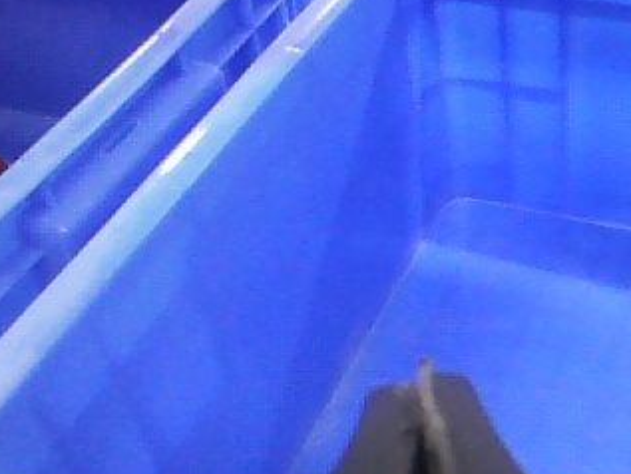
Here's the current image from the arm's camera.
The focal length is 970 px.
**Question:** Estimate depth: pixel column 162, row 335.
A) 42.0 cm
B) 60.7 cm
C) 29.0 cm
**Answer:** C)

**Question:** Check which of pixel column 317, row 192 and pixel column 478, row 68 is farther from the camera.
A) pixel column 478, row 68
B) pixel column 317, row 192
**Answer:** A)

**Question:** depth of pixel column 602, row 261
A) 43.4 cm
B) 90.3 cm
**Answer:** A)

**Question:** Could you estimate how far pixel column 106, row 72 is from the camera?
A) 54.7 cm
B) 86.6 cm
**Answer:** A)

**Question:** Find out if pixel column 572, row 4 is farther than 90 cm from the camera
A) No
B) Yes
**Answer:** A)

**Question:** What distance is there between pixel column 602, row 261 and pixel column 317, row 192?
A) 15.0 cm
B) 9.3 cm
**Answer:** A)

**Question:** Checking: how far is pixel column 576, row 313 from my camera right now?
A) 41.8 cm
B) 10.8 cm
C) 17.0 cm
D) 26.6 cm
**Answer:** A)

